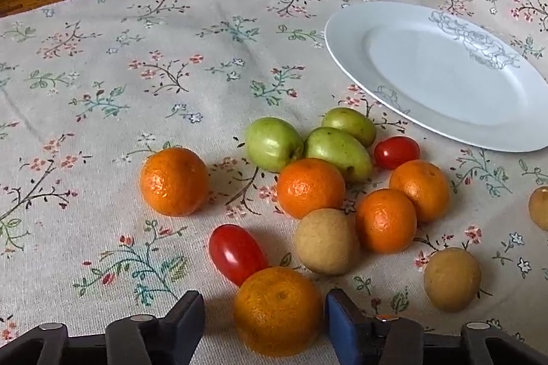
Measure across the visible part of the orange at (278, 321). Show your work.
True size ≈ 3.4 cm
Opposite edges: (278, 267), (278, 356)
Apparent size = 356 − 267 = 89 px
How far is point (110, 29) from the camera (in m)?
0.312
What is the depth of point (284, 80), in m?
0.279
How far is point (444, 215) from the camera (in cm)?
21.1
